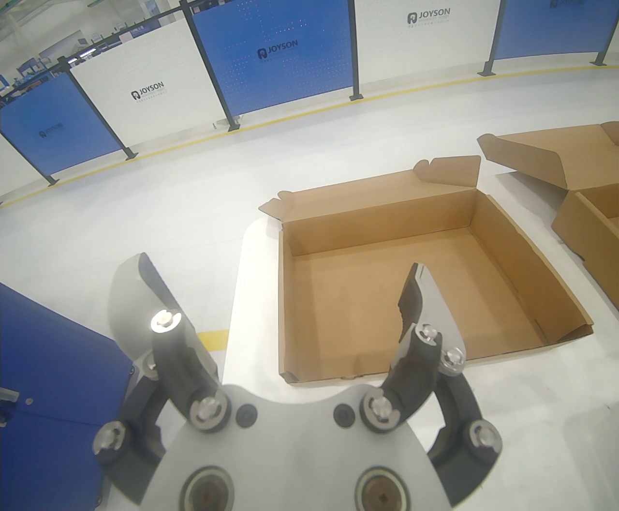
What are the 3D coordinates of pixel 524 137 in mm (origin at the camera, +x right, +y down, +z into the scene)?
(426, -224, 406)

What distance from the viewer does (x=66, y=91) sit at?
2501mm

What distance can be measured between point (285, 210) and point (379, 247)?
0.198 meters

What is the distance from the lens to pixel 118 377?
1.030 meters

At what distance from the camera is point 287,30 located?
2.190m

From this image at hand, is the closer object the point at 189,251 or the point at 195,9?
the point at 189,251

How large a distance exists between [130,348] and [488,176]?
0.609m

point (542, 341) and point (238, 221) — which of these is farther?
point (238, 221)

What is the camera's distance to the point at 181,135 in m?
3.170

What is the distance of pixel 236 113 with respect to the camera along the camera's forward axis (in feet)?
9.564

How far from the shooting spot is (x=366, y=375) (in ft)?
0.917

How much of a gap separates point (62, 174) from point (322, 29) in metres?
4.441

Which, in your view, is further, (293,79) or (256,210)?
(293,79)

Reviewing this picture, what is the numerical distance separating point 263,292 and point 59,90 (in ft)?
13.441

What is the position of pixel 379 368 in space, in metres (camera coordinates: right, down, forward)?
(0.098, 0.139, 0.282)

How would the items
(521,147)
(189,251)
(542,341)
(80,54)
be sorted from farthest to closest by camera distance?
1. (80,54)
2. (189,251)
3. (521,147)
4. (542,341)

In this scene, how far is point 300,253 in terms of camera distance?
417mm

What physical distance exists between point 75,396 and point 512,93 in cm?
394.9

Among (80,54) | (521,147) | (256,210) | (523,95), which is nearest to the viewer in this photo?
(521,147)

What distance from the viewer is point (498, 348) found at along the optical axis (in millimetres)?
264

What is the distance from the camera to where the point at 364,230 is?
39.0 cm

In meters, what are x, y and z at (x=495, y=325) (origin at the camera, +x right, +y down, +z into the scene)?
(0.245, 0.088, 0.280)

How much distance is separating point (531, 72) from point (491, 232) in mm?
3816
